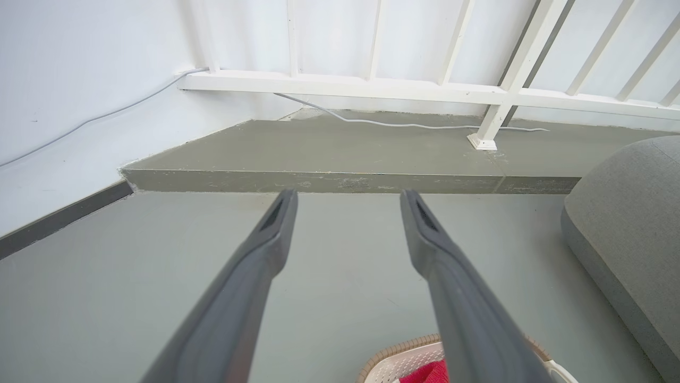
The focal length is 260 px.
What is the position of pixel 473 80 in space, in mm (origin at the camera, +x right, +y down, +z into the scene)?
(474, -359, 901)

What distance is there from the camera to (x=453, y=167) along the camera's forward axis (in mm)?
722

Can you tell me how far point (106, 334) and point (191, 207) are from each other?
29.9 centimetres

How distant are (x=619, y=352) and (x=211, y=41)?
105.7 cm

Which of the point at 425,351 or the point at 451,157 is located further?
the point at 451,157

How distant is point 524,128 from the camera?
0.92 m

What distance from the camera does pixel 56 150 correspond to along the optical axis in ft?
1.64

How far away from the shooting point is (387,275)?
0.56 metres

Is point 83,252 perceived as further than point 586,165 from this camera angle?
No

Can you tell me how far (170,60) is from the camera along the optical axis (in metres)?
0.57

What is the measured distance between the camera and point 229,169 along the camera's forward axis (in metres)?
0.65

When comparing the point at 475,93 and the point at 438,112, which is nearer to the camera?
the point at 475,93

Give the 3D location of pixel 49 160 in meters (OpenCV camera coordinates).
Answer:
(-0.589, -0.045, 0.499)

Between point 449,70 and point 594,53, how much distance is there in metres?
0.40

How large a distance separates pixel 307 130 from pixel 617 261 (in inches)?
30.62

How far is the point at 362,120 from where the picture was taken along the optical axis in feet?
2.76

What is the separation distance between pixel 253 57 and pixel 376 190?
50.3cm

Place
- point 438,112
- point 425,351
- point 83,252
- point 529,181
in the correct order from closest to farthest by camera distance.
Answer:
point 425,351, point 83,252, point 529,181, point 438,112

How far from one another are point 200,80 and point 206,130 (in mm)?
164

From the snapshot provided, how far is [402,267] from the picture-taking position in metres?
0.57

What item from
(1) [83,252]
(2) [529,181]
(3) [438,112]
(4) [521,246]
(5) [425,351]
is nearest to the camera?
(5) [425,351]

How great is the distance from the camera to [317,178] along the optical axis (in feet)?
2.22

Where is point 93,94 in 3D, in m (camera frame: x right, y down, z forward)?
(-0.490, -0.176, 0.499)
